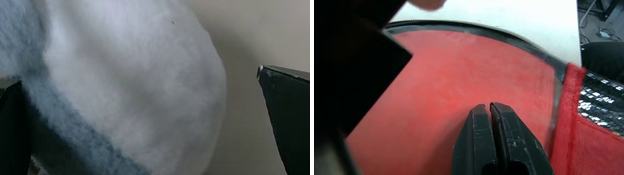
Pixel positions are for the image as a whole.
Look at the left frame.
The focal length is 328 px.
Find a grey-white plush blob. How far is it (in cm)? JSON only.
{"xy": [117, 78], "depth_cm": 7.4}
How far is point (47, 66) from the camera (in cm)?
7.4
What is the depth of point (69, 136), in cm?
7.5
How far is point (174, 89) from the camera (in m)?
0.08
